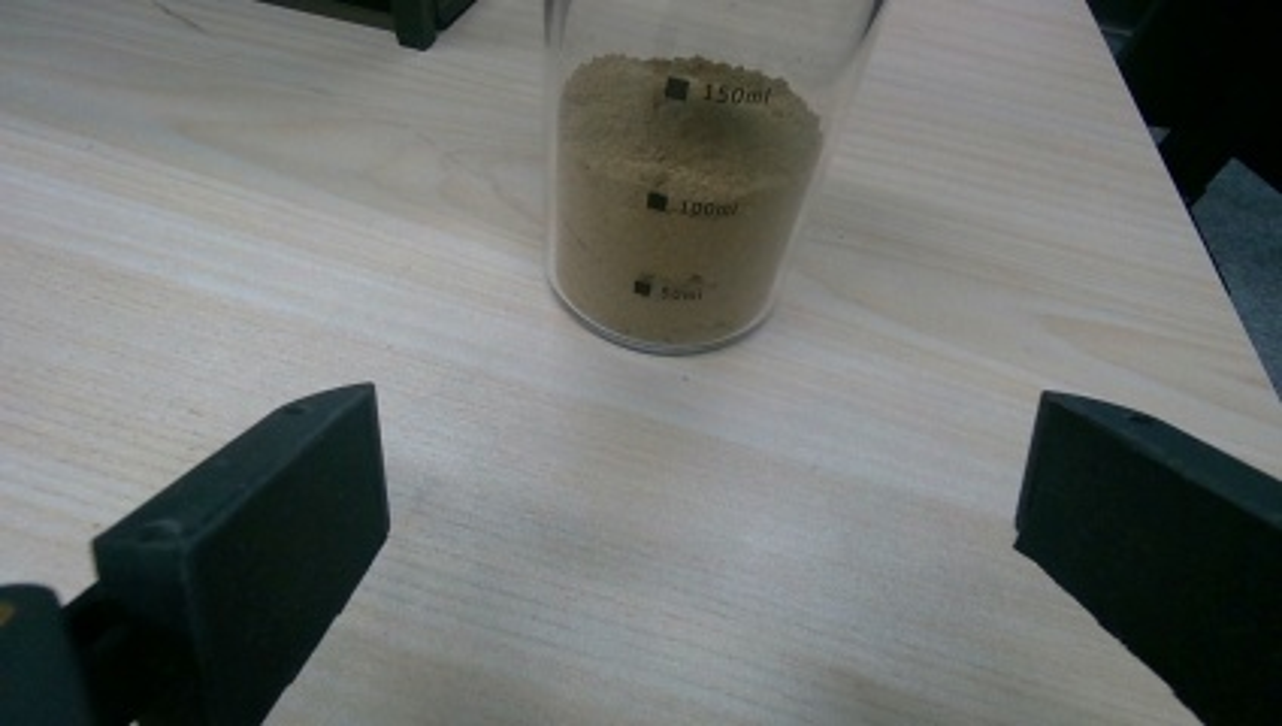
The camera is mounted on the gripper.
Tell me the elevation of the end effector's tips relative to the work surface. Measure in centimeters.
2.5 centimeters

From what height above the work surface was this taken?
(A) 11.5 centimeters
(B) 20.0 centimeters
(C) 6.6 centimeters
(A) 11.5 centimeters

